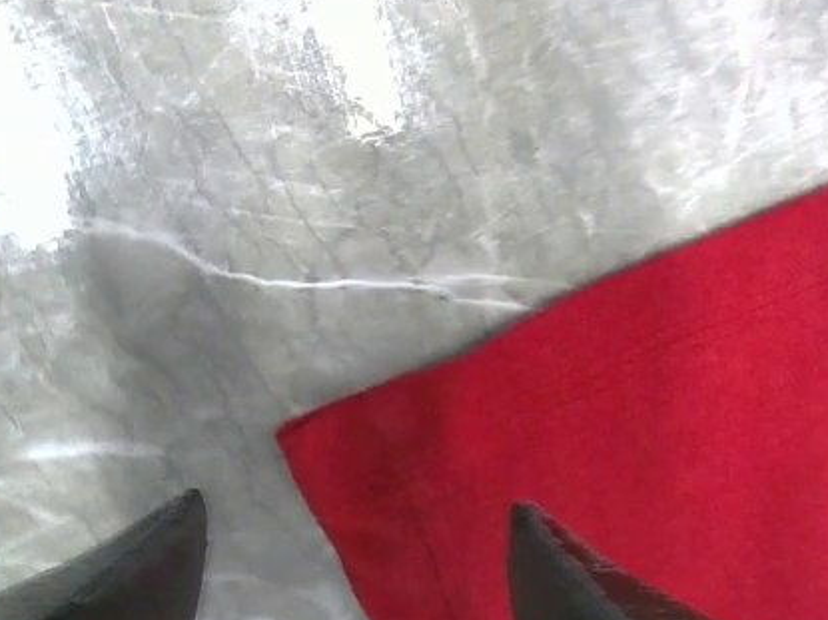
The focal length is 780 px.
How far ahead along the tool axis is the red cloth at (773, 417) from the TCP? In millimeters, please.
38 mm along the approach axis.

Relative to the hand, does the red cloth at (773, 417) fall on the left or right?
The red cloth at (773, 417)? right.

